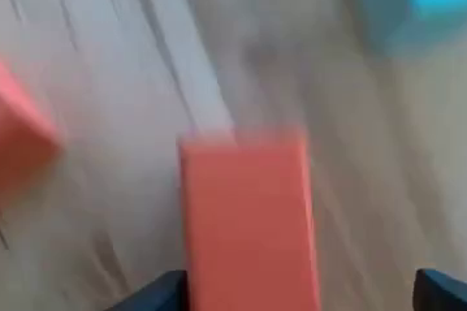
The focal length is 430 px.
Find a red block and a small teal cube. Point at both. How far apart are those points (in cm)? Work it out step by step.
Red block: at (249, 224), depth: about 9.0 cm
Small teal cube: at (416, 9), depth: about 10.5 cm
Gap across the image: about 6.7 cm
Depth gap = 10.5 - 9.0 = 1.5 cm
Distance = sqrt(gap across the image^2 + depth gap^2) = sqrt(6.7^2 + 1.5^2) = 6.9 cm
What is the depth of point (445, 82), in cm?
13.1
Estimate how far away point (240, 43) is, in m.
0.122
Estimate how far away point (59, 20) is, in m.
0.116
